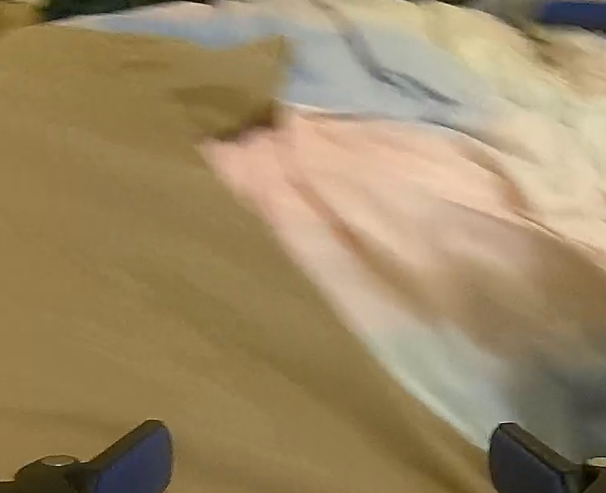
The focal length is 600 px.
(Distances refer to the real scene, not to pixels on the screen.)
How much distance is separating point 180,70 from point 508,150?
0.910ft

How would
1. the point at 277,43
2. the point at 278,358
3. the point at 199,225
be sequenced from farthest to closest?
the point at 277,43, the point at 199,225, the point at 278,358

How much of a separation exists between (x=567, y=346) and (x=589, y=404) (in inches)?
1.24

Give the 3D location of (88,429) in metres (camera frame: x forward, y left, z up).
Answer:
(0.197, 0.078, -0.065)

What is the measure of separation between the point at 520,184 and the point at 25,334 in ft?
1.127

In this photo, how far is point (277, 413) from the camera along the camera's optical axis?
0.685ft

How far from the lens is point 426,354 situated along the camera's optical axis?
0.252m

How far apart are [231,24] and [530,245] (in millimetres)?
402

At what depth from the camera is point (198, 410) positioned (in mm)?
207

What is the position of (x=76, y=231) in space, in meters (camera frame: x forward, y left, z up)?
(0.276, 0.111, 0.008)

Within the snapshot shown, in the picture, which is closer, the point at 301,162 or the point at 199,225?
the point at 199,225

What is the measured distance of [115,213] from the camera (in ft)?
0.954

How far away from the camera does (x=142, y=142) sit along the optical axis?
0.354 meters

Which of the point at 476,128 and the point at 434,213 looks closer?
the point at 434,213

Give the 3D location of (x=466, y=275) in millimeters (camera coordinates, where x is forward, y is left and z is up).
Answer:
(290, -82, -14)

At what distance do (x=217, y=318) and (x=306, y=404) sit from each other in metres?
0.056

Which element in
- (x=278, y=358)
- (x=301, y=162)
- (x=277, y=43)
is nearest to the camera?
(x=278, y=358)

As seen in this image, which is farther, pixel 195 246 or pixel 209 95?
pixel 209 95

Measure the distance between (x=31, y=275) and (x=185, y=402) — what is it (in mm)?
102

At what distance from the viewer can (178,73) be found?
45.6 centimetres

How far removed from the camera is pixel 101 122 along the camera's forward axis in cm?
36.9

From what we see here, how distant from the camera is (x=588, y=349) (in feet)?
0.825

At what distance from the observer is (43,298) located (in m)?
0.241
